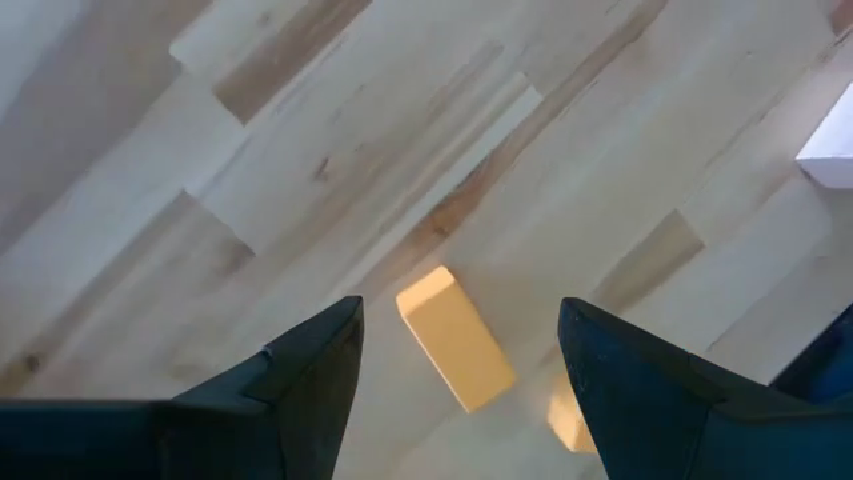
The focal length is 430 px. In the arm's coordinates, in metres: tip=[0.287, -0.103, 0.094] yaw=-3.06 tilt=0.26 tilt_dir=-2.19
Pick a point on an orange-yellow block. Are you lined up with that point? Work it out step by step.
Orange-yellow block: at (440, 314)
Going straight down, the gripper lands at: (414, 251)
Offset right in the image ≈ 0.008 m
Offset up in the image ≈ -0.024 m
Image right, in the arm's axes = (cos(yaw), sin(yaw)) = (cos(-3.06), sin(-3.06)) = (-0.997, -0.082)
Image up, in the arm's axes = (-sin(yaw), cos(yaw)) = (0.082, -0.997)
Move = offset right · image right + offset up · image up = 0.008 · (-0.997, -0.082) + (-0.024) · (0.082, -0.997) = (-0.010, 0.023) m
Goal = tip + move = (0.287, -0.103) + (-0.010, 0.023) = (0.277, -0.080) m
Distance to move = √((-0.010)² + 0.023²) = 0.025 m
Lined up (within 0.02 m)? 0.025 ≥ 0.02, so no
